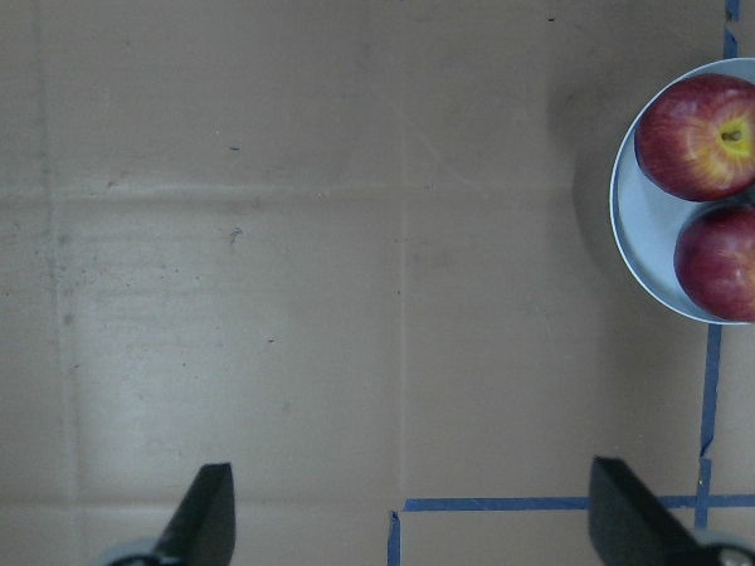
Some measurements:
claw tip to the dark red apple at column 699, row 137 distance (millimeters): 299
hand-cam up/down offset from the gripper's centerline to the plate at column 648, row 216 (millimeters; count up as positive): 66
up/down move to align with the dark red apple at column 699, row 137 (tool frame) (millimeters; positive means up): 114
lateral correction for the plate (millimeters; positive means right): 187
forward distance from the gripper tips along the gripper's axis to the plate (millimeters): 263
